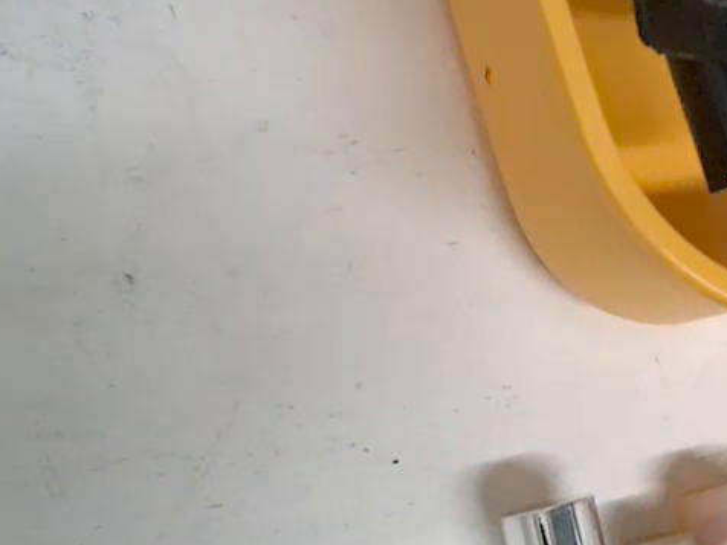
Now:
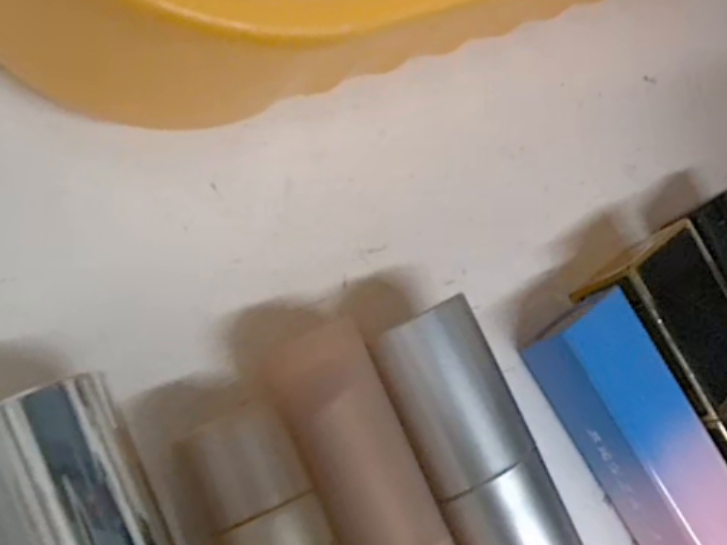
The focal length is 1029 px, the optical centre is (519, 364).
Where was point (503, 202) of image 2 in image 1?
out of view
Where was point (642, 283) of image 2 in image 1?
out of view
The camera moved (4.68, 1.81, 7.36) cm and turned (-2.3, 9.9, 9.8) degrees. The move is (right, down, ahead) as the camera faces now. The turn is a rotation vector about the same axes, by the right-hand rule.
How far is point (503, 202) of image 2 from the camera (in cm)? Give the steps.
Same point in image 1: out of view, so can't triangulate
Depth ~ 23.1 cm
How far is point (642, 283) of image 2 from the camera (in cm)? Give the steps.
Same point in image 1: out of view, so can't triangulate
Depth ~ 22.2 cm
